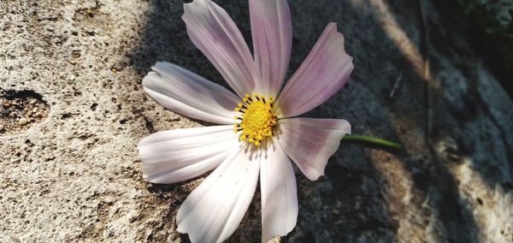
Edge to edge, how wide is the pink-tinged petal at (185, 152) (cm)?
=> ~1.4cm
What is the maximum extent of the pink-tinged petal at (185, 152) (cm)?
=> ~2.7cm
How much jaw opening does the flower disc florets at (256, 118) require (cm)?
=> ~1.4cm
